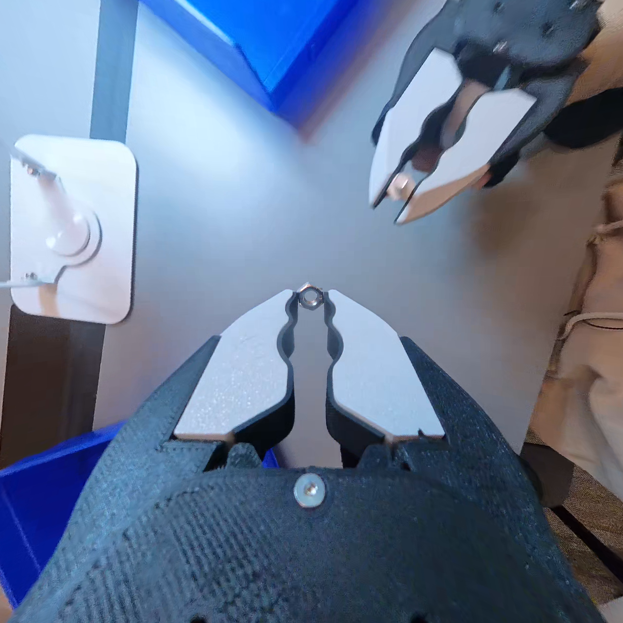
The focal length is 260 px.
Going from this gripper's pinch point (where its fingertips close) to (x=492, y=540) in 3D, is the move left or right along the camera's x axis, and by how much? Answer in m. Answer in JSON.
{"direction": "right", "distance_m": 0.031}

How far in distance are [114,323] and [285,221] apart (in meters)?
0.26

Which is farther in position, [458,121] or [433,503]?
[458,121]

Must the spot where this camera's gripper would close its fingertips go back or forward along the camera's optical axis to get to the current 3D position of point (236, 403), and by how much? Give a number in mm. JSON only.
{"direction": "back", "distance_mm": 74}

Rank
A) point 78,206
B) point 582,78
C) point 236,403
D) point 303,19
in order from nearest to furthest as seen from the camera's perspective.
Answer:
point 236,403 < point 582,78 < point 303,19 < point 78,206

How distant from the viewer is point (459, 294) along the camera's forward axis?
0.31m

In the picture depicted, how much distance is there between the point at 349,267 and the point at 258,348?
0.818 ft

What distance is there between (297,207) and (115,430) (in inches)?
12.96

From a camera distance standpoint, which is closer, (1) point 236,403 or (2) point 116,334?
(1) point 236,403

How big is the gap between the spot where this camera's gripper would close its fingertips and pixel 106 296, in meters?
0.33

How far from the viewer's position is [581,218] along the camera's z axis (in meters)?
0.29

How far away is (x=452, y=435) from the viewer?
0.06m

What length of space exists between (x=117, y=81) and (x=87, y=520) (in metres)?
0.46

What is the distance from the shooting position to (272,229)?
1.061 ft

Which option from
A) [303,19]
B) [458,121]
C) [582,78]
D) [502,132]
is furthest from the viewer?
[303,19]

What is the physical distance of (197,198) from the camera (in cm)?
32.6

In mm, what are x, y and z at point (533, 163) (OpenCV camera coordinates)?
(249, -166, 293)

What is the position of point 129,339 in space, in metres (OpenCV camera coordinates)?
(-0.243, 0.038, 0.350)

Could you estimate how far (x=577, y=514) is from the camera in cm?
108.2

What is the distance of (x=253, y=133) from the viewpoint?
314mm

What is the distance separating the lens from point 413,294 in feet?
1.04

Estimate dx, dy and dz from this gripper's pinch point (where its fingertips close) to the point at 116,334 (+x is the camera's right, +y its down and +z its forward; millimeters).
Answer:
(-262, 39, 207)

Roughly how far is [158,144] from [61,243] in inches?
6.95

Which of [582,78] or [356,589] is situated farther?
[582,78]

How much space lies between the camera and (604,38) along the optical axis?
0.19m

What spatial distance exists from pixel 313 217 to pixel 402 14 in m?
0.24

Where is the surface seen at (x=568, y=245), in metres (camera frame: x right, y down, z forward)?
(0.295, -0.075, 0.299)
